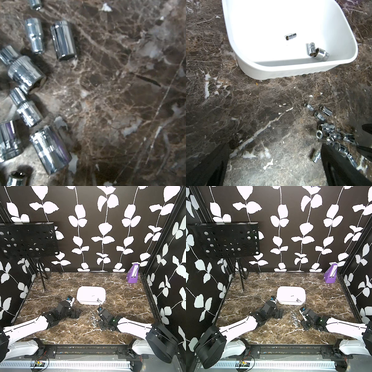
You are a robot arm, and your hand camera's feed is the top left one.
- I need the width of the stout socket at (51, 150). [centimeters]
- 1.6 centimeters
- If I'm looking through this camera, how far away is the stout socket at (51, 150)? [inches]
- 3.7 inches
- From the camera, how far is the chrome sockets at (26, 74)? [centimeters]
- 9.7 centimeters
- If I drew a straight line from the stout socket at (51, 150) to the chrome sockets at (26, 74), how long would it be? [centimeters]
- 4.4 centimeters
